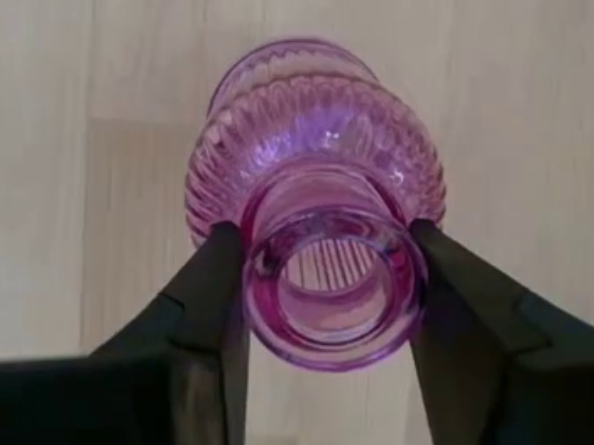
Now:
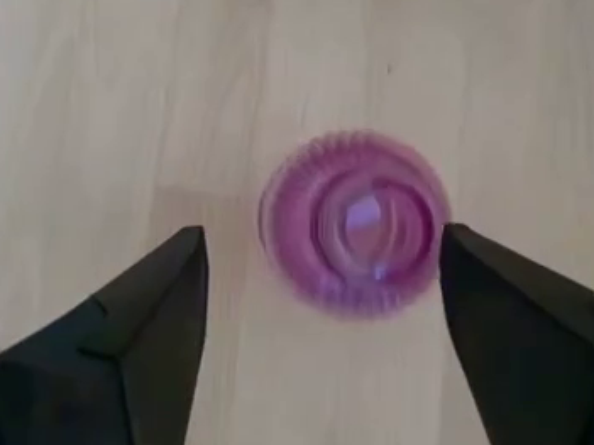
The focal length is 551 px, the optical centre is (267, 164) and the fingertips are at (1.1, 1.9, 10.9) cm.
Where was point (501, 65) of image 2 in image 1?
out of view
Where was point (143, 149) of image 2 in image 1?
[69, 70]
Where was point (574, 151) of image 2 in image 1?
[580, 60]
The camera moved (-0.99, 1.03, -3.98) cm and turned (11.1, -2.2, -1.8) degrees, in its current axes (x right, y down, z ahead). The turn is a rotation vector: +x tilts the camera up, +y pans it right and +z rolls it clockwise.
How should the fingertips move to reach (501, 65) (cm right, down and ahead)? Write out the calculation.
Same point in image 1: out of view, so can't triangulate
Depth by eye: about 26.3 cm
Right of the camera: about 11.3 cm
Down from the camera: about -4.8 cm
Offset = (right, down, depth) - fingertips = (11.3, -4.8, 26.3) - (1.1, 1.9, 10.9) = (10.2, -6.7, 15.4) cm
Between the fingers? no
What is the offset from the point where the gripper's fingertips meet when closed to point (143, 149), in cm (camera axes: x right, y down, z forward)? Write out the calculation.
Same point in image 1: (69, 70)
Lens distortion: small
With the camera's turn undone = (69, 70) rotated by (-11.1, 2.2, 1.8) degrees = (97, 172)
Parallax in x = 97 - 143 = -46 px
Pixels from centre = 97 - 267 = -170 px
Depth = (focal length * move right - pixels from centre * move ahead) / parallax = (551 * (-0.99) - (-170) * (-3.98)) / (-46) = (-545.49 - 676.6) / (-46) = -1222.09 / (-46) = 26.6 cm
Right of the camera = (x - centre x) * depth / focal length = (143 - 267) * 26.6 / 551 = -6.0 cm
Down from the camera = (y - centre y) * depth / focal length = (149 - 164) * 26.6 / 551 = -0.7 cm
Offset = (right, down, depth) - fingertips = (-6.0, -0.7, 26.6) - (1.1, 1.9, 10.9) = (-7.1, -2.6, 15.7) cm
Between the fingers? no
